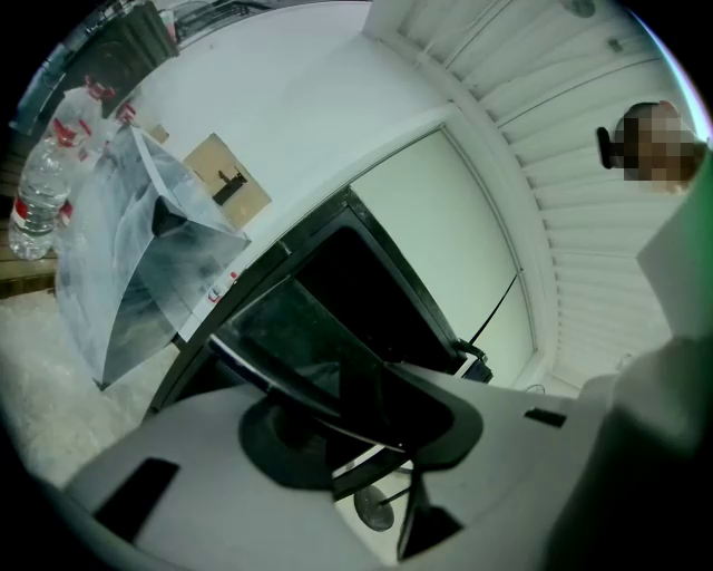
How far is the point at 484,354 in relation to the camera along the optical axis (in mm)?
251

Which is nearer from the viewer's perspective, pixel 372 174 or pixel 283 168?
pixel 283 168

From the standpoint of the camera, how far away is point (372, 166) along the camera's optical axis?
1.004 m

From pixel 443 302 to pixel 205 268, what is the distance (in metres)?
1.469

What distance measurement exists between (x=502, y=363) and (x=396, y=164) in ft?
8.331

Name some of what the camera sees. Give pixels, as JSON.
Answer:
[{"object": "dark glass shelf", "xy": [295, 323]}]

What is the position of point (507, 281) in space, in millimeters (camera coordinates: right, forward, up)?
(1613, 1460, 16)

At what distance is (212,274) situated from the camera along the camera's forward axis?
1.974 feet

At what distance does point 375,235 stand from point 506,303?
2084 mm

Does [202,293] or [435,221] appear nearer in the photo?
[202,293]

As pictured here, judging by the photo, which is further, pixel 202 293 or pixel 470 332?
pixel 470 332

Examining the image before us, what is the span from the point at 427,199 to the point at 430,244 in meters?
0.347

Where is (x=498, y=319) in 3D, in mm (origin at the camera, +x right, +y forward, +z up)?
(1518, 1482, -393)

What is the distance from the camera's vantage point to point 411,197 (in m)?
1.093

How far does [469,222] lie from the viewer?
1242mm

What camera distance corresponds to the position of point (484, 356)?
251 millimetres

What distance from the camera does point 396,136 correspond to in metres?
0.826

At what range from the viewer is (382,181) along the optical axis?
1035 mm
